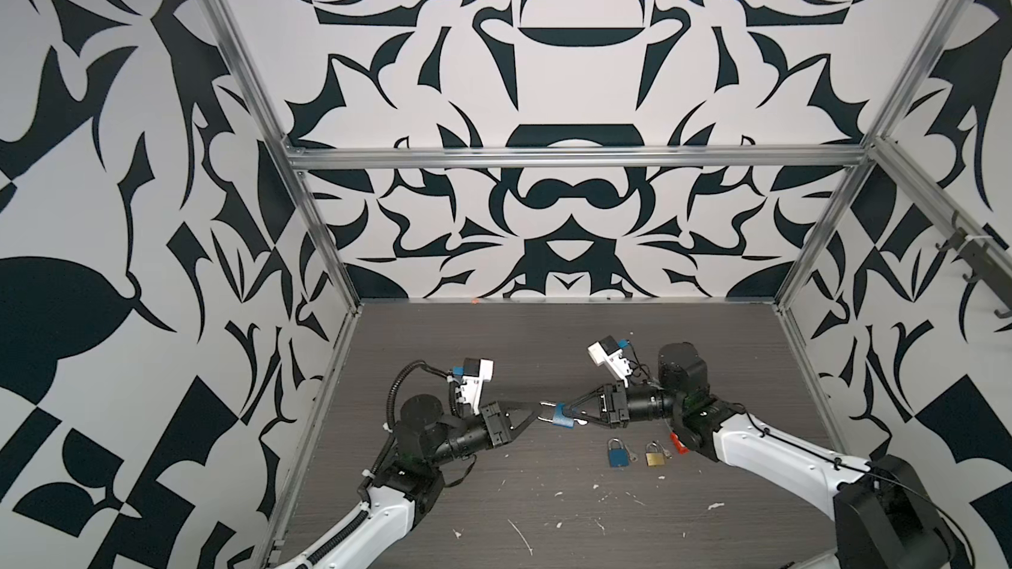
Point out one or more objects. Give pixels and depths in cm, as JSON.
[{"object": "right blue padlock", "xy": [618, 458], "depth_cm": 95.7}]
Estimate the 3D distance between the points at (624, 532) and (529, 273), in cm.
68.7
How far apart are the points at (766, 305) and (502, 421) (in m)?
0.919
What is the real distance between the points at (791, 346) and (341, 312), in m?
1.221
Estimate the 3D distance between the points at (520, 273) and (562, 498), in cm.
60.0
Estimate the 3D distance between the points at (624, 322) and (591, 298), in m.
0.117
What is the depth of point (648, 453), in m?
0.962
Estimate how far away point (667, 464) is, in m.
0.946
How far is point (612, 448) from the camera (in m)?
0.961
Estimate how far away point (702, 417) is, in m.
0.652
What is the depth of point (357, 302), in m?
1.266
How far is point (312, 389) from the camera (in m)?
1.107
